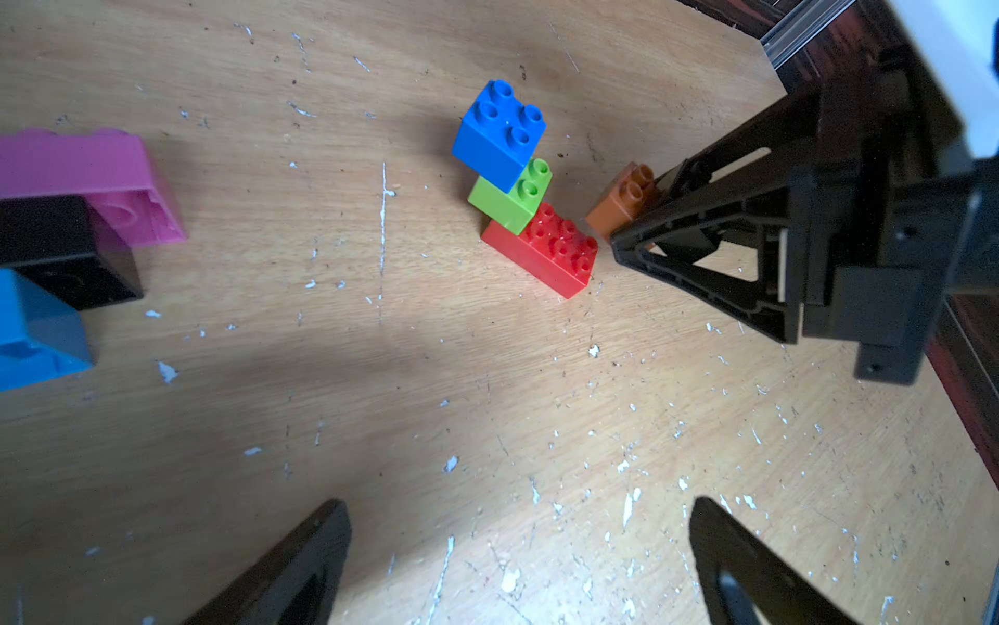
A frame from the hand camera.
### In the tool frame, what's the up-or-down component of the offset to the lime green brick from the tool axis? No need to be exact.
0.05 meters up

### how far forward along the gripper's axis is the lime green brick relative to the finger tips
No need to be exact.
Roughly 0.11 meters

